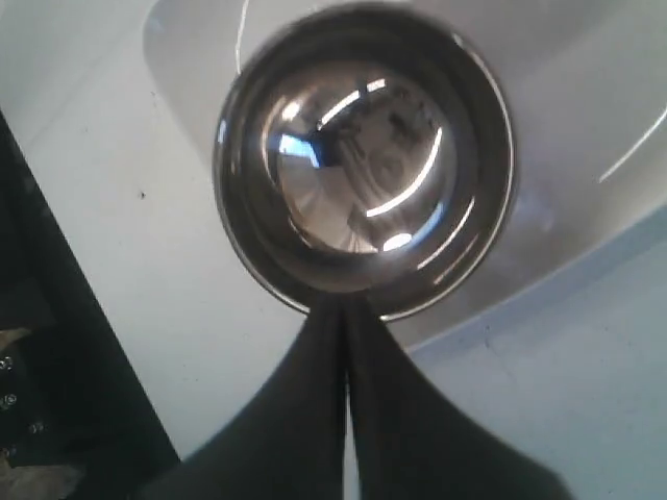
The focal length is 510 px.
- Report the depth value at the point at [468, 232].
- 6.9 in
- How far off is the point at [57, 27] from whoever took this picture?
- 13.5 in
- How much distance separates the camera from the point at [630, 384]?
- 7.9 in
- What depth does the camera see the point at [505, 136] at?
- 6.4 in
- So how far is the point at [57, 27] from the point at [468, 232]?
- 12.3 in
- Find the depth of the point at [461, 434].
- 2.9 in
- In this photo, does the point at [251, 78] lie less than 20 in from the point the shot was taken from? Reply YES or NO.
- YES
